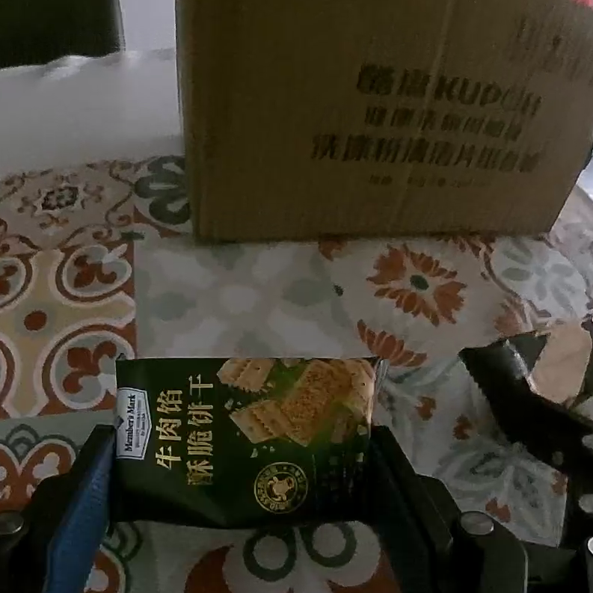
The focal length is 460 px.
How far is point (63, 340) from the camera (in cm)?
18.1
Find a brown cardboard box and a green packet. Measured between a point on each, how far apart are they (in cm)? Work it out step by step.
Brown cardboard box: at (364, 87), depth ≈ 16.6 cm
Green packet: at (218, 441), depth ≈ 11.0 cm
Gap across the image ≈ 13.6 cm
Depth gap = 16.6 - 11.0 = 5.6 cm
Distance = √(gap across the image² + depth gap²) = √(13.6² + 5.6²) = 14.7 cm
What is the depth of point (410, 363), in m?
0.180
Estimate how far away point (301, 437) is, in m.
0.109
